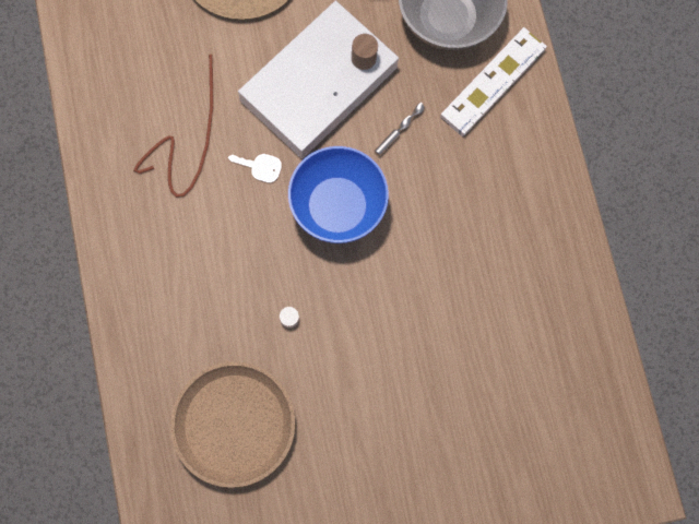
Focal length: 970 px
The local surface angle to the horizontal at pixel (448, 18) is 0°.
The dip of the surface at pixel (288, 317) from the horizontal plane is 1°.
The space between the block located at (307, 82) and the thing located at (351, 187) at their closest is 0.018 metres.
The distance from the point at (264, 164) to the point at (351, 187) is 0.093 metres.
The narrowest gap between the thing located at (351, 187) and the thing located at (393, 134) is 0.032 metres.
